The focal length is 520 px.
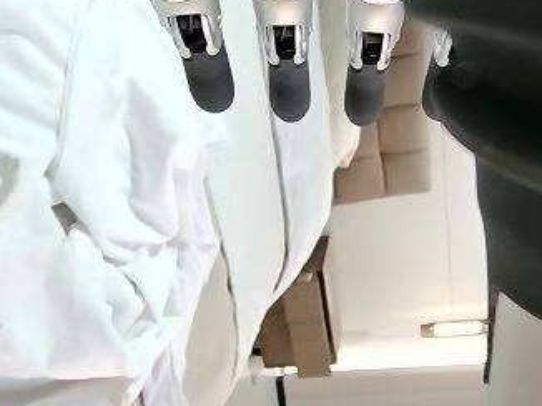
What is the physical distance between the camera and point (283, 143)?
3.267 feet

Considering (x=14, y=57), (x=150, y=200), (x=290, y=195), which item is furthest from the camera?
(x=290, y=195)

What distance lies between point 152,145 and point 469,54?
1.006ft

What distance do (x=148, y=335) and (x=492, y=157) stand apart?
0.34m

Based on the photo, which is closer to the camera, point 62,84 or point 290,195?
point 62,84

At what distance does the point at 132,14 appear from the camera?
0.41 meters

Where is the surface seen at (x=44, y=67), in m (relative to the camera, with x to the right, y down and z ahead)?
(-0.120, -0.073, 0.295)

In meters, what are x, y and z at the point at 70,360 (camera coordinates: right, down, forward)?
(-0.103, 0.083, 0.281)

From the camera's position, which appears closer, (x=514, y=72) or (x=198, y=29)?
(x=514, y=72)

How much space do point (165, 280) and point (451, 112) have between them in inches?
13.66

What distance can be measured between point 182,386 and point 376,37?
0.39m

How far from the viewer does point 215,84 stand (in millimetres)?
162

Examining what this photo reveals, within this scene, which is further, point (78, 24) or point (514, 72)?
point (78, 24)

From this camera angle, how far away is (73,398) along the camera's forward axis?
30.8cm

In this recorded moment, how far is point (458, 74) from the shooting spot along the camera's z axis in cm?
6.1

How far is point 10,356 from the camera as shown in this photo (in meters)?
0.26

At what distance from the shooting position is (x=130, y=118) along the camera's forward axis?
347 millimetres

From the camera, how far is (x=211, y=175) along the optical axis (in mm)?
592

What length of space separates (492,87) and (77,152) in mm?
282

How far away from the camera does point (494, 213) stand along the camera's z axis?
6.8 cm

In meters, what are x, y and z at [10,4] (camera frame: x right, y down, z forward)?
(-0.130, -0.101, 0.282)

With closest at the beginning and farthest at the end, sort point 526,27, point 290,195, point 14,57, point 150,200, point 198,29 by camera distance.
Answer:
point 526,27 → point 198,29 → point 14,57 → point 150,200 → point 290,195

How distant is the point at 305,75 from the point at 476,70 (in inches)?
4.07
